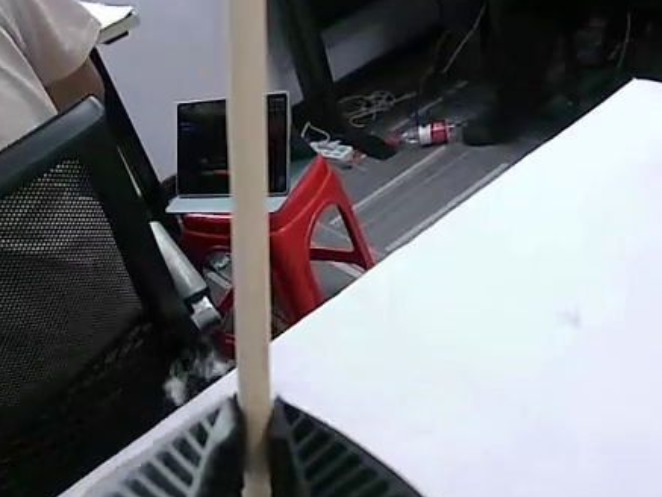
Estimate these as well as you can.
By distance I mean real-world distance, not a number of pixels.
Please estimate how far point [344, 15] lies from point [444, 182].
The Euclidean distance from point [344, 15] to point [444, 182] measures 0.73 m.
Please estimate how far point [405, 146] lies from point [367, 106].
The Euclidean distance from point [405, 146] to point [367, 106] measures 0.29 m.
Please estimate how far point [574, 471] lies from point [155, 409].
The Euclidean distance from point [574, 471] to point [155, 409] measures 0.45 m.
How far is point [376, 196] from where the picture was taken?
From the lens, point [376, 196] is about 1.83 m away.
Distance of point [367, 106] from the lens?
The camera is separated from point [367, 106] by 2.19 m.
